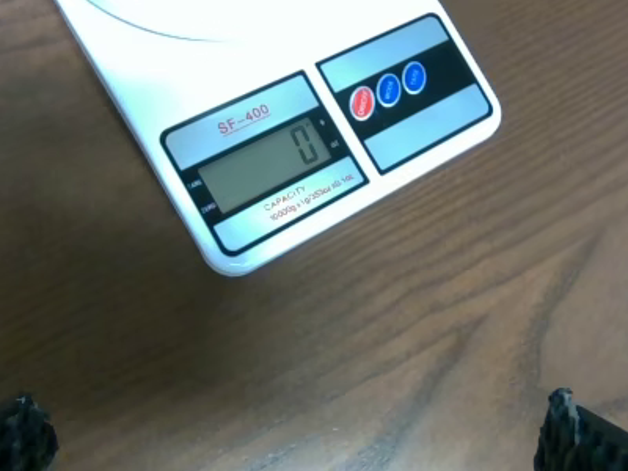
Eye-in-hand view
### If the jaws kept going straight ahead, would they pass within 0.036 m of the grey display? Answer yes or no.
Yes

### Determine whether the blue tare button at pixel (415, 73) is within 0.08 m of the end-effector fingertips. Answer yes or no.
No

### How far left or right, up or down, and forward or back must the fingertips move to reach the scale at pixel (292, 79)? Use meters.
Left 0.002 m, up 0.044 m and forward 0.151 m

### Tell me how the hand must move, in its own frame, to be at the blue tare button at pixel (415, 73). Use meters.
Right 0.052 m, up 0.044 m and forward 0.166 m

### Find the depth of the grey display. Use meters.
0.205 m

